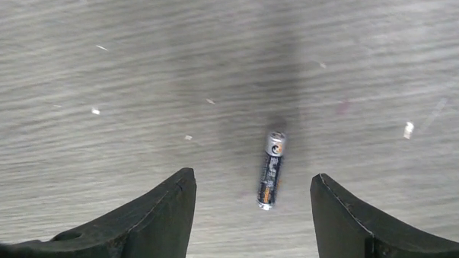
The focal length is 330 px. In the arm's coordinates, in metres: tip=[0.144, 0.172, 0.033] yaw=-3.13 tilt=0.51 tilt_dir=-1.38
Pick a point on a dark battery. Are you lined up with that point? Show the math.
Dark battery: pixel (276, 138)
Spot straight below the gripper: (258, 157)
Offset right in the image ≈ 0.009 m
Offset up in the image ≈ 0.011 m
Image right, in the arm's axes = (cos(yaw), sin(yaw)) = (cos(-3.13), sin(-3.13)) = (-1.000, -0.012)
Image up, in the arm's axes = (-sin(yaw), cos(yaw)) = (0.012, -1.000)
Move = offset right × image right + offset up × image up = 0.009 × (-1.000, -0.012) + 0.011 × (0.012, -1.000) = (-0.009, -0.011) m
Target = tip + move = (0.144, 0.172) + (-0.009, -0.011) = (0.135, 0.161) m
Distance to move = √((-0.009)² + (-0.011)²) = 0.014 m
Lined up (within 0.02 m)? 0.014 < 0.02, so yes
